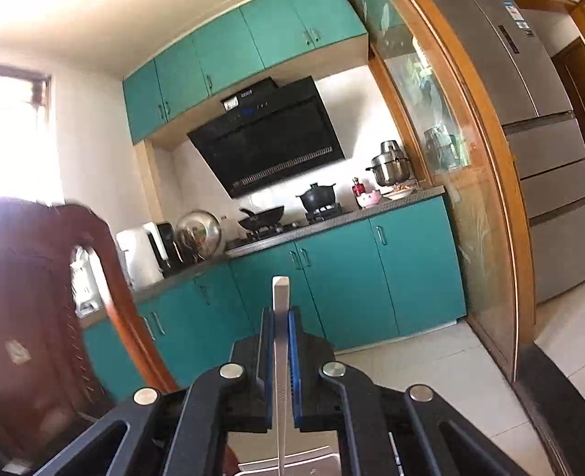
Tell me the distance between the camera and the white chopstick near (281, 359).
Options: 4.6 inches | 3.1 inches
4.6 inches

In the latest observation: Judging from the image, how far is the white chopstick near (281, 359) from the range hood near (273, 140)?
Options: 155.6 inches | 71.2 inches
71.2 inches

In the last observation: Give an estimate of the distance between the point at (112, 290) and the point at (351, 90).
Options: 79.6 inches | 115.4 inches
79.6 inches

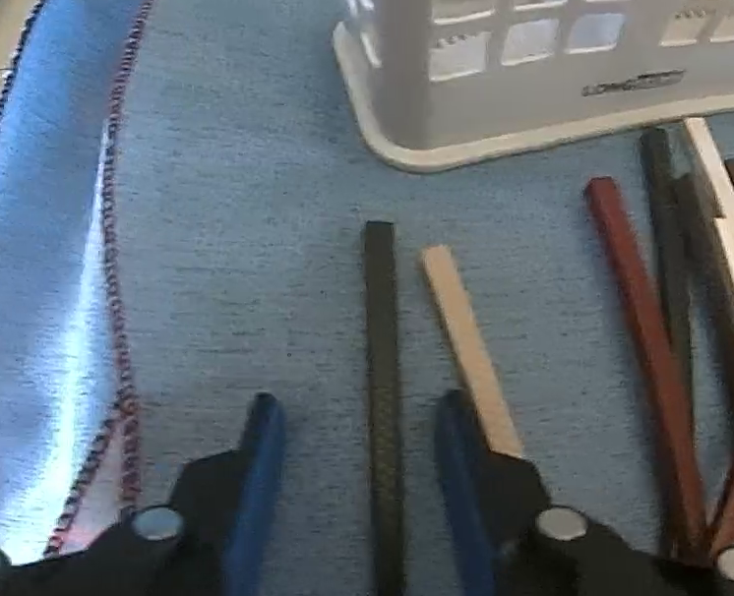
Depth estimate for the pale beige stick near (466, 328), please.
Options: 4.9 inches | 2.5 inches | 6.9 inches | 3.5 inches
4.9 inches

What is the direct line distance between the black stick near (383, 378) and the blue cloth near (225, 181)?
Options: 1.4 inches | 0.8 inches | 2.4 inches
2.4 inches

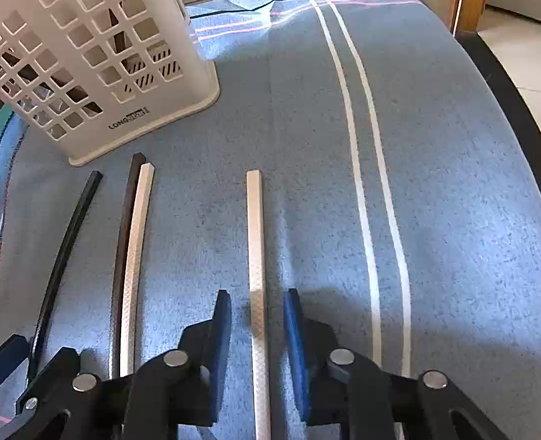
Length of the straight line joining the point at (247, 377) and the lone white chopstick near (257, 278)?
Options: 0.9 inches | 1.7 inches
1.7 inches

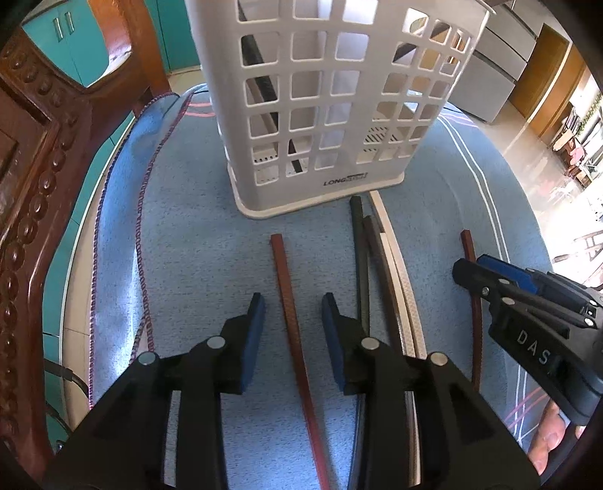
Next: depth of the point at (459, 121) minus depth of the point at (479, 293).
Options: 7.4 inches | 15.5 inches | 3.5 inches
3.5 inches

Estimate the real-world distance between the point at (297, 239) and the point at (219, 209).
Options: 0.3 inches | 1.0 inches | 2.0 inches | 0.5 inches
2.0 inches

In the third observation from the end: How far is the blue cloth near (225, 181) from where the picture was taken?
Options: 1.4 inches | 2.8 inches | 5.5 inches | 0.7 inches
5.5 inches

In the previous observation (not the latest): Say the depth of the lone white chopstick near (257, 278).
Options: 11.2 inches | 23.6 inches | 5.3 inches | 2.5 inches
5.3 inches

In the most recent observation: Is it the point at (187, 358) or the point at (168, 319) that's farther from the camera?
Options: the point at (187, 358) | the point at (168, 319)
the point at (168, 319)

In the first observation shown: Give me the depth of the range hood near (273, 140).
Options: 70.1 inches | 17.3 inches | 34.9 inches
70.1 inches

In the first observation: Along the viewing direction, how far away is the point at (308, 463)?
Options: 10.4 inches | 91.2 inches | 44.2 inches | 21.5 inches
10.4 inches

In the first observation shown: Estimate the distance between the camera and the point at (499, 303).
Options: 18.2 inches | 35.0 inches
35.0 inches

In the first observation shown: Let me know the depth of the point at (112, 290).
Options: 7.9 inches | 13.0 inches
13.0 inches

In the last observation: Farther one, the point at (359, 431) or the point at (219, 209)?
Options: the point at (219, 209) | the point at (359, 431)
the point at (219, 209)

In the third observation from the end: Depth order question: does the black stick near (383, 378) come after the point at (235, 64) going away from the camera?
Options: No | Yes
No

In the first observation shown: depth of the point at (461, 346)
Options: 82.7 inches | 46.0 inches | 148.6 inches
46.0 inches

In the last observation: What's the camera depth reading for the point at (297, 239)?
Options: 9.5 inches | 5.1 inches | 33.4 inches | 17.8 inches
5.1 inches

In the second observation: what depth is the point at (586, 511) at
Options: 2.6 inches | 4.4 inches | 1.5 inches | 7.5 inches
4.4 inches

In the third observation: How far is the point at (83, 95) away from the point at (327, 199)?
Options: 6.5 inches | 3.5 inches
6.5 inches

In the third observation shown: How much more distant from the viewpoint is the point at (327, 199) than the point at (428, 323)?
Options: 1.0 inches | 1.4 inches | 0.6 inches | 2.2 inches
1.4 inches

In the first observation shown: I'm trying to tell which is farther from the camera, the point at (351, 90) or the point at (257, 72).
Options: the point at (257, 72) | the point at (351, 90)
the point at (351, 90)

